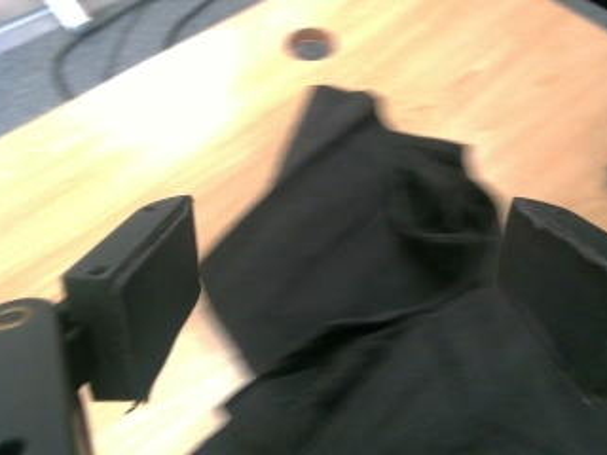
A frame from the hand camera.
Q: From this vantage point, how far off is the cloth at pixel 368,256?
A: around 29.9 cm
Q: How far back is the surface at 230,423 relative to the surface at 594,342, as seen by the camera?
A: around 18.5 cm
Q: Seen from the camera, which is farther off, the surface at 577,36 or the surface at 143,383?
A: the surface at 577,36
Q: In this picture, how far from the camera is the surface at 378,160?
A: around 33.0 cm
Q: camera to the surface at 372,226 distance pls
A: around 30.8 cm
